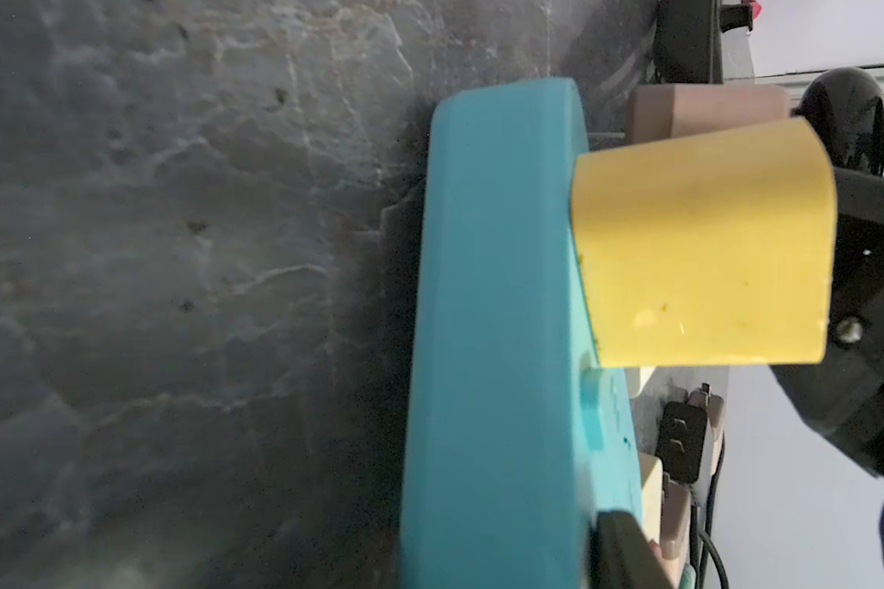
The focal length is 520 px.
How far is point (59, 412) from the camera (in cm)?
6.4
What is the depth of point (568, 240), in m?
0.086
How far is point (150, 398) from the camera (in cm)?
7.3
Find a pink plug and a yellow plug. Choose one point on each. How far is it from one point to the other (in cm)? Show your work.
Pink plug: pixel (707, 112), depth ≈ 12.7 cm
Yellow plug: pixel (698, 250), depth ≈ 8.3 cm
Offset in the image plane ≈ 3.7 cm
Depth offset = 12.7 − 8.3 = 4.4 cm
Distance = √(offset in the image plane² + depth offset²) = √(3.7² + 4.4²) = 5.7 cm
